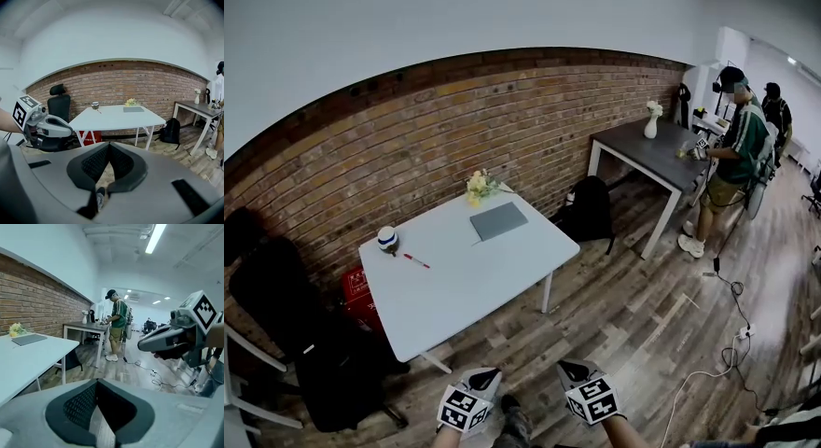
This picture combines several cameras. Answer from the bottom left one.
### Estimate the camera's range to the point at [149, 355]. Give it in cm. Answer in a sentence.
The point at [149, 355] is at a depth of 281 centimeters.

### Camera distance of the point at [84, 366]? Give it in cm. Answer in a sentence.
Looking through the camera, the point at [84, 366] is about 161 centimeters away.

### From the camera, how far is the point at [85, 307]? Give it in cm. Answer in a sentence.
In this image, the depth of the point at [85, 307] is roughly 264 centimeters.

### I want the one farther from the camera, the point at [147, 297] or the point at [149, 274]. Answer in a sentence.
Out of the point at [147, 297] and the point at [149, 274], the one further from the camera is the point at [147, 297].

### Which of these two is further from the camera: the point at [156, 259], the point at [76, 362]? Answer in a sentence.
When the point at [156, 259] and the point at [76, 362] are compared by camera distance, the farther is the point at [156, 259].

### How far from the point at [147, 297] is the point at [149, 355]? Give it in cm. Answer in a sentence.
The 3D distance between the point at [149, 355] and the point at [147, 297] comes to 308 centimeters.

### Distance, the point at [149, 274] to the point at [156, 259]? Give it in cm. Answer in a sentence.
The distance separating the point at [149, 274] and the point at [156, 259] is roughly 64 centimeters.

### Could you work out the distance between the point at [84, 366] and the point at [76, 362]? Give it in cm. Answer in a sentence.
The distance separating the point at [84, 366] and the point at [76, 362] is roughly 16 centimeters.

